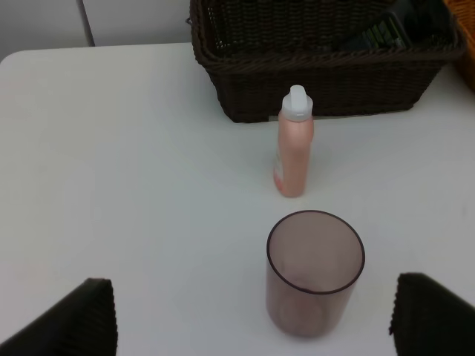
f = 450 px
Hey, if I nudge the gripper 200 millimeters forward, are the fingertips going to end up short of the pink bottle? Yes
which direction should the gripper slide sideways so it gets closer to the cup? Right
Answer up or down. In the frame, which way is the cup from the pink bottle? Down
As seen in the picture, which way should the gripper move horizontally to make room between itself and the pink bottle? Left
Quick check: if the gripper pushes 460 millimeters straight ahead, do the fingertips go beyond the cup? Yes
